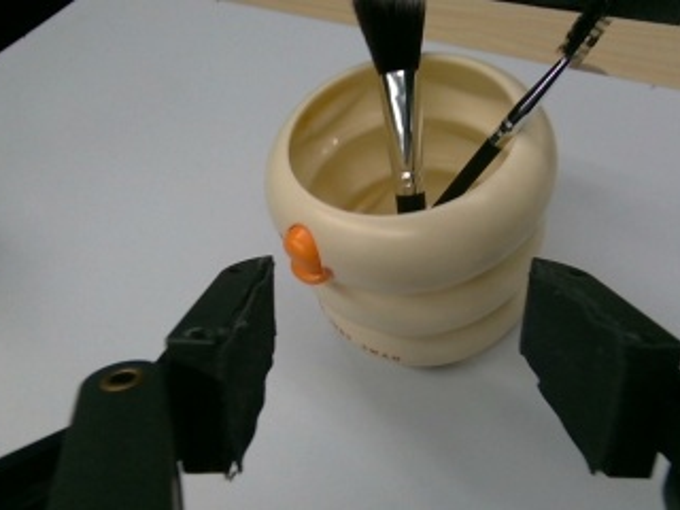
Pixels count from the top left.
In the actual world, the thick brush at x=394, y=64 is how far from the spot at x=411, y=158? The spot at x=411, y=158 lies at a distance from the thick brush at x=394, y=64 of about 35 mm.
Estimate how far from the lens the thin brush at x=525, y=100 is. From the viewpoint of this photo, the thin brush at x=525, y=100 is 139 mm away.
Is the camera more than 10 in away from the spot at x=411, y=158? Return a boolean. False
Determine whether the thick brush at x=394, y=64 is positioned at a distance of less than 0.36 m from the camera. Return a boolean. True
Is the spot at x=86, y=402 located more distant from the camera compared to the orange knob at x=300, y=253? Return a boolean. False
